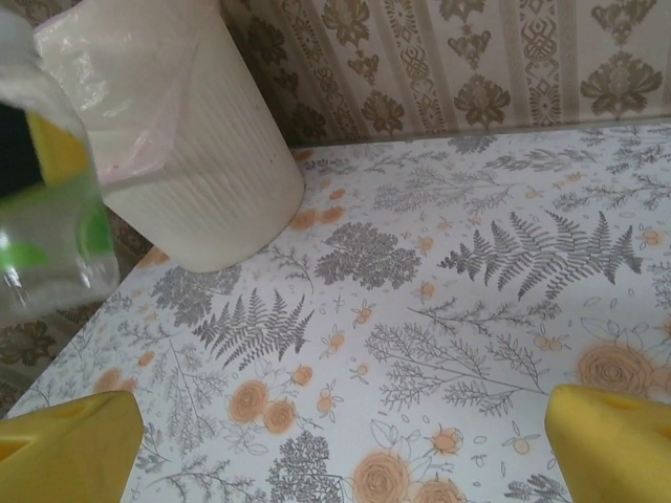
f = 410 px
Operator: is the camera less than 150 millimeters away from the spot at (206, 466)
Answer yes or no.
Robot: No.
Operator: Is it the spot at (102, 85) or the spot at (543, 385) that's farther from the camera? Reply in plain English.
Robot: The spot at (102, 85) lies farther out.
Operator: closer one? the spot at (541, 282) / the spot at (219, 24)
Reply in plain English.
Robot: Looks like the spot at (541, 282).
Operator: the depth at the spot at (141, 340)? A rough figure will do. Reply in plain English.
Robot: Roughly 504 millimeters.
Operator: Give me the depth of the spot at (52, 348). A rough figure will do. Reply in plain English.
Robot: It's about 613 millimeters away.
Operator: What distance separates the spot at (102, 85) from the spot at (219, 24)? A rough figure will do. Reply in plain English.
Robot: roughly 142 millimeters
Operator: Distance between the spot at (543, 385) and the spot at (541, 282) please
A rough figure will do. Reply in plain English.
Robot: It comes to 88 millimeters.
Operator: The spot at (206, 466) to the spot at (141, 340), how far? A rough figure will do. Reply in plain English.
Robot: I get 218 millimeters.
